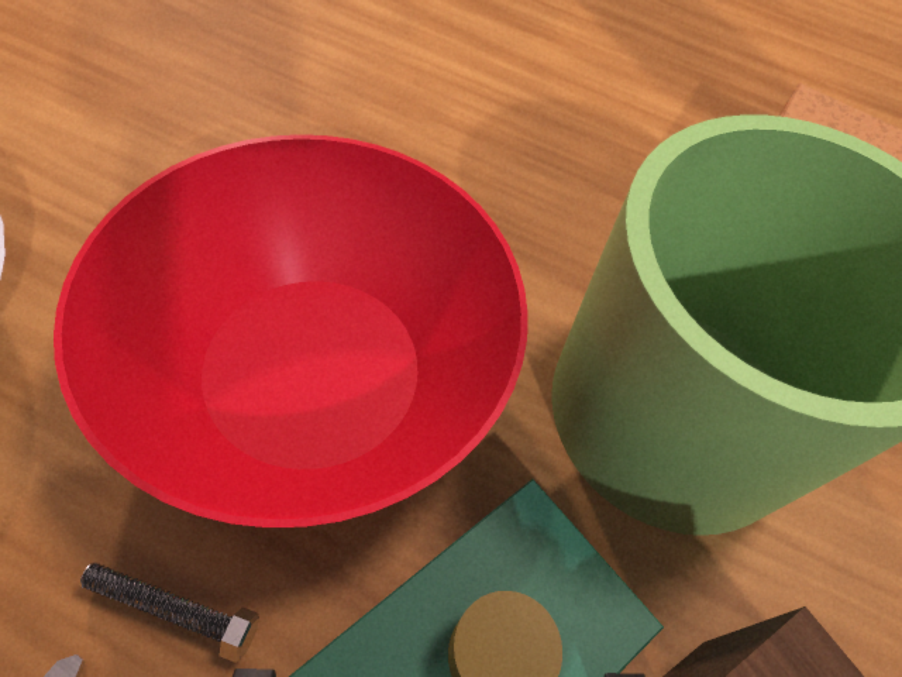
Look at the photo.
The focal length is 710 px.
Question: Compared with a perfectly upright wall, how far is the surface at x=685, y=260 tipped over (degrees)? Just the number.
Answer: 2

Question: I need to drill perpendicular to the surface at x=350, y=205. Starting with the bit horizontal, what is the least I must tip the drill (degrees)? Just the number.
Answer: 35

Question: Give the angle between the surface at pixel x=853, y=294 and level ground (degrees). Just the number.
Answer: 89

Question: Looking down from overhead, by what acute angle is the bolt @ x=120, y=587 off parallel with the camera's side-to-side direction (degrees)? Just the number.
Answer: 19

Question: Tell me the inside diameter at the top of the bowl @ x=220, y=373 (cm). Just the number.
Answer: 10.4

